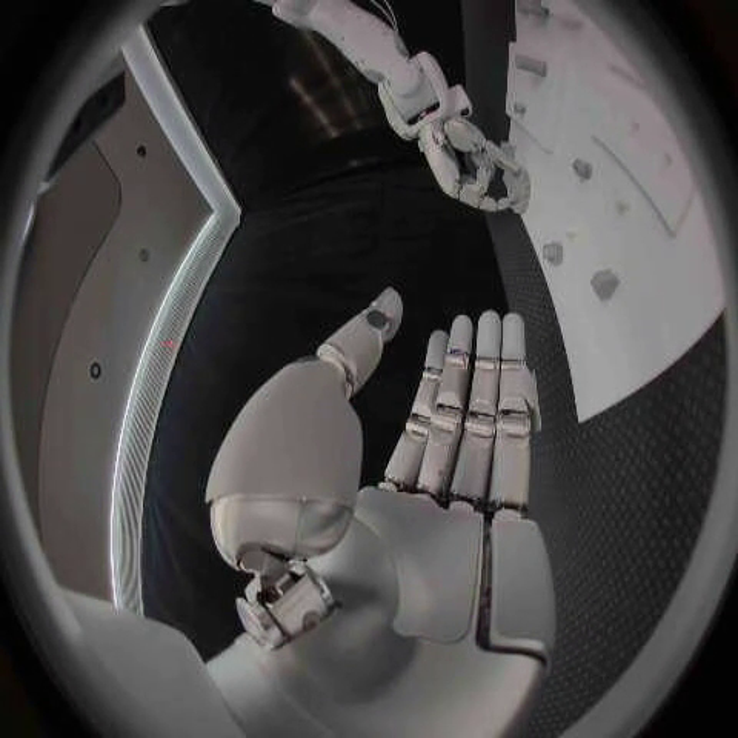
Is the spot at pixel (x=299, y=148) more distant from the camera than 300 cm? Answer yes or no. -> No.
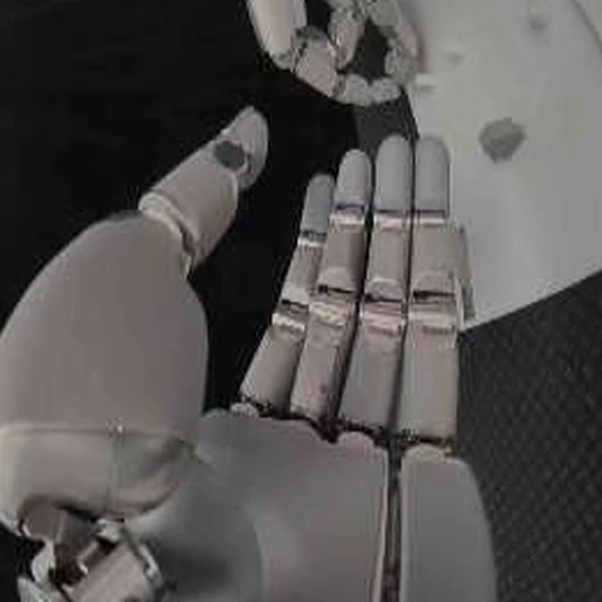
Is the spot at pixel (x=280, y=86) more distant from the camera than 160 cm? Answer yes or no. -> No.
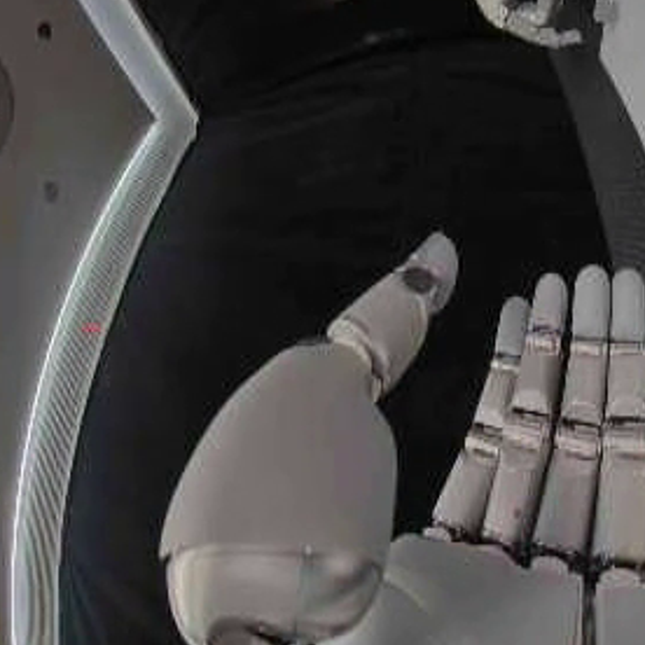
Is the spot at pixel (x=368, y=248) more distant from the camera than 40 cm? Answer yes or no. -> Yes.
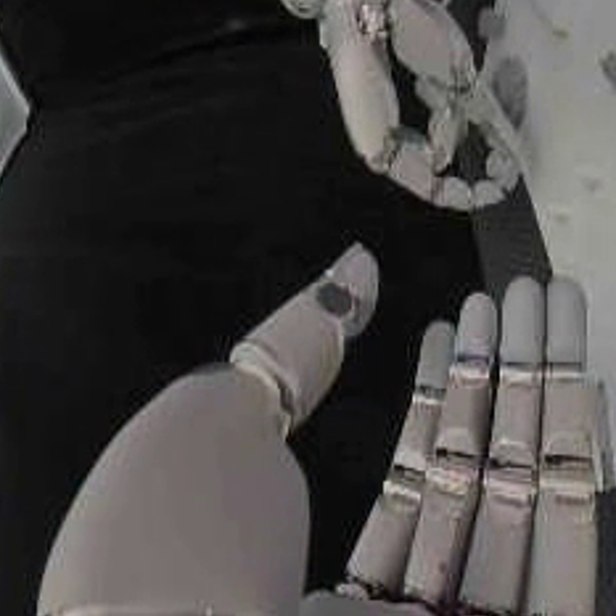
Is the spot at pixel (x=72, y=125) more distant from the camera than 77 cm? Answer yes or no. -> Yes.
